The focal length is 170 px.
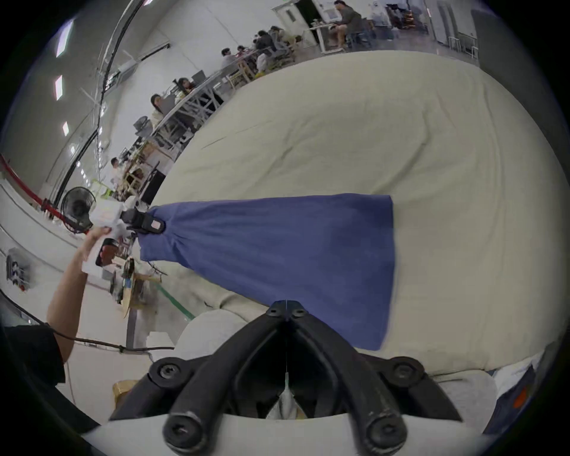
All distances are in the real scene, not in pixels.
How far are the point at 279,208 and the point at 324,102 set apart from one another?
1.308 ft

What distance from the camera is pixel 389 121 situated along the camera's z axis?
283 mm

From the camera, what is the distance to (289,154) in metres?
0.370

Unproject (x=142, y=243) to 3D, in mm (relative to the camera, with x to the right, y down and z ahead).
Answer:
(-358, 38, 324)

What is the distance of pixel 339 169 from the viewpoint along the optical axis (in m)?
0.290

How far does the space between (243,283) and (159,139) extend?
2805mm

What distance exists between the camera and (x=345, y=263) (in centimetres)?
21.3

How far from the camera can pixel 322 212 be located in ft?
0.832

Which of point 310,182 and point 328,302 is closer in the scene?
point 328,302

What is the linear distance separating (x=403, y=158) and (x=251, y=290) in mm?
347

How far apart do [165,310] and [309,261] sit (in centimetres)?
147.1

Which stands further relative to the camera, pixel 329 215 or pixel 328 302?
pixel 329 215

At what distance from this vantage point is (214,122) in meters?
0.841

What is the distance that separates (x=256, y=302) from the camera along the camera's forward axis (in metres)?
0.252

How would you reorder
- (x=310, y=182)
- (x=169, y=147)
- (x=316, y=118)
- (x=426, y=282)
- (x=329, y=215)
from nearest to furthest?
1. (x=426, y=282)
2. (x=329, y=215)
3. (x=310, y=182)
4. (x=316, y=118)
5. (x=169, y=147)

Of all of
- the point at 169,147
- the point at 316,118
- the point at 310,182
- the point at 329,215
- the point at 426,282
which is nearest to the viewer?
the point at 426,282

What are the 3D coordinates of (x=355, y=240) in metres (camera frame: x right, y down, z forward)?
(0.096, 0.016, 0.219)

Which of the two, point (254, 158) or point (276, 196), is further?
point (254, 158)

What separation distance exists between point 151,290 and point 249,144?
172.8 centimetres

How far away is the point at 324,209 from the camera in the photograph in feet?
0.834

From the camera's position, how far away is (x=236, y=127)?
1.993ft

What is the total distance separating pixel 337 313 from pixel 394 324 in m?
0.077

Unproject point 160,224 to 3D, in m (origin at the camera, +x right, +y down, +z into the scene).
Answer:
(-0.290, -0.008, 0.324)
